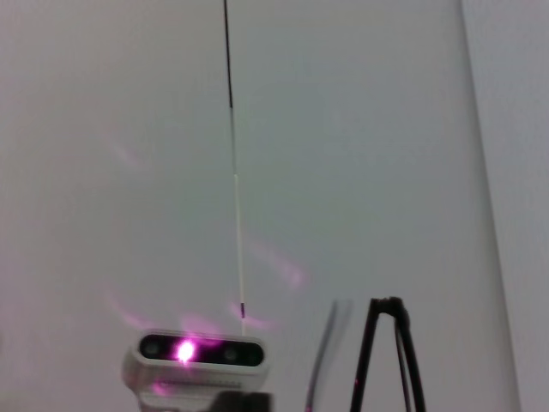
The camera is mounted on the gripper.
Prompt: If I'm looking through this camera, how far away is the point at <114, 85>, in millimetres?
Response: roughly 593 mm

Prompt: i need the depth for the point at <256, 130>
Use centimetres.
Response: roughly 60.7 cm

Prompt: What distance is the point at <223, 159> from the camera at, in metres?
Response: roughly 0.596 m

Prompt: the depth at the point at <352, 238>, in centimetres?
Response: roughly 60.3 cm

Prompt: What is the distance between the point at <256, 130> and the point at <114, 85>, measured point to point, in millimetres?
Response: roughly 168 mm

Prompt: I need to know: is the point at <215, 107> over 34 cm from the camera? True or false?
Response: true

